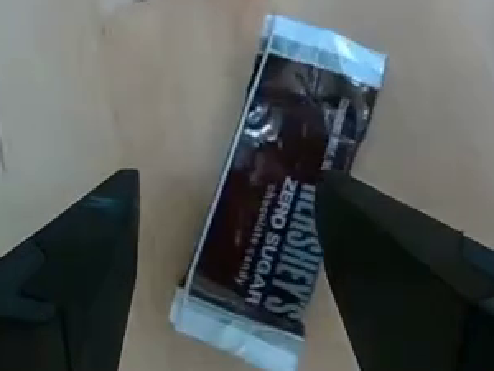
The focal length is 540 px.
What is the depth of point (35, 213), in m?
0.137
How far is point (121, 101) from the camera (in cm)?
13.7
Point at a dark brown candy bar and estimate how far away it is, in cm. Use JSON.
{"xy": [242, 299], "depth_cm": 11.9}
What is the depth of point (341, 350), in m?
0.121
